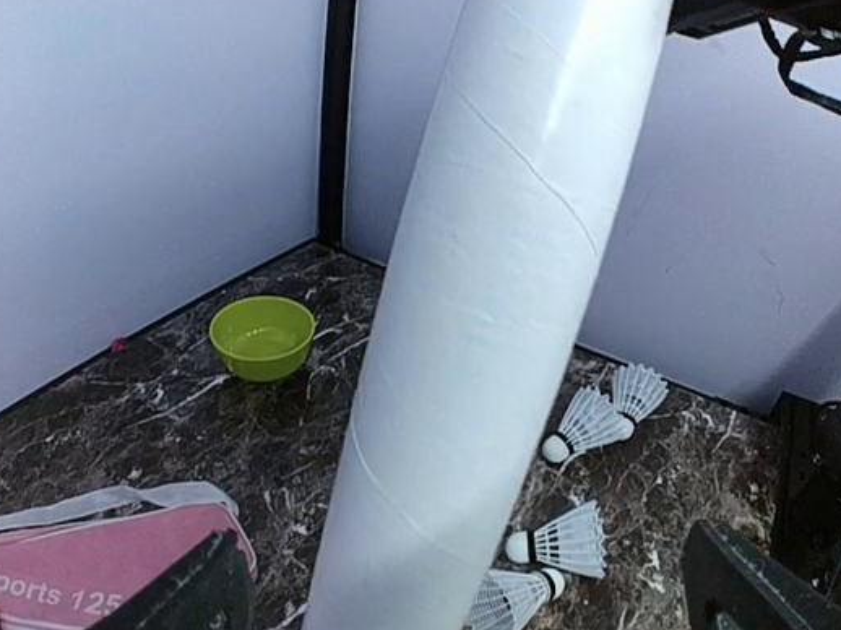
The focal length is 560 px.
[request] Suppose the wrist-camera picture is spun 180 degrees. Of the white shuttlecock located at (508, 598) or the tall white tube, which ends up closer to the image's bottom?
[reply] The tall white tube
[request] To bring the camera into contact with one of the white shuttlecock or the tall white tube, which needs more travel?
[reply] The white shuttlecock
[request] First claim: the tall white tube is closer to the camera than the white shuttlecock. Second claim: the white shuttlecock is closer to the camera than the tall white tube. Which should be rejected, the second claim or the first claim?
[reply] The second claim
